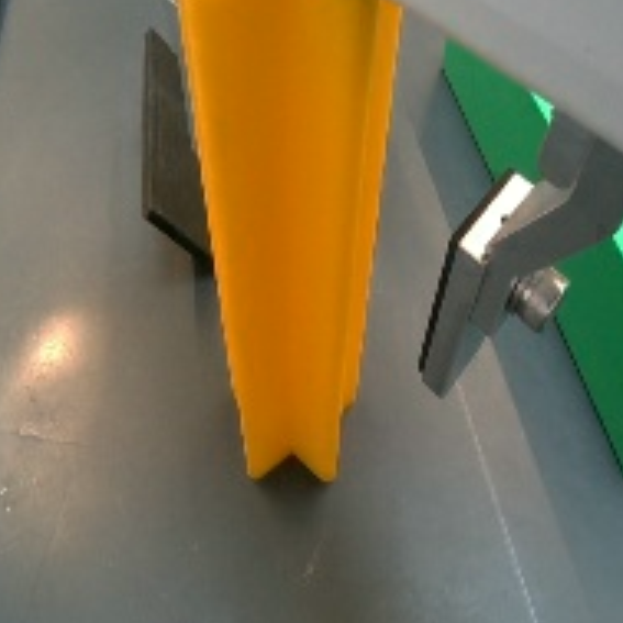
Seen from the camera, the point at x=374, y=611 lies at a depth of 183 mm.
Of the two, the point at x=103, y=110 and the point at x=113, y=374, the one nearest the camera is the point at x=113, y=374.
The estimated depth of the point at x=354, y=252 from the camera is 132 mm.
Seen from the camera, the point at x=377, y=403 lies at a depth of 224 mm.
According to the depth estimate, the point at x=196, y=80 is 104 mm from the camera.
